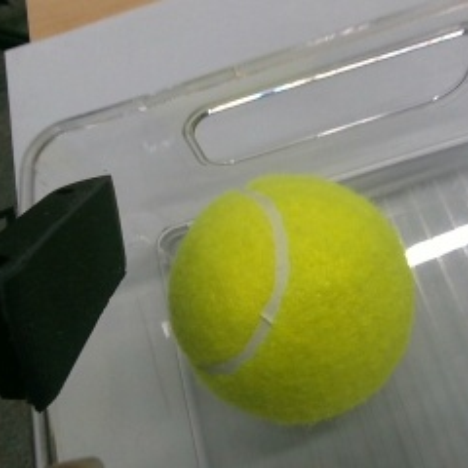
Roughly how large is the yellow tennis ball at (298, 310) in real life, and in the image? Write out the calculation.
Actual span ≈ 5.8 cm
Edge pixels: (239, 191), (348, 409)
Span in pixels = √((348 − 239)² + (409 − 191)²) = 244 px
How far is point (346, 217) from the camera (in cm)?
9.8
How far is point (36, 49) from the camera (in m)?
0.219
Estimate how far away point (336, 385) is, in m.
0.094
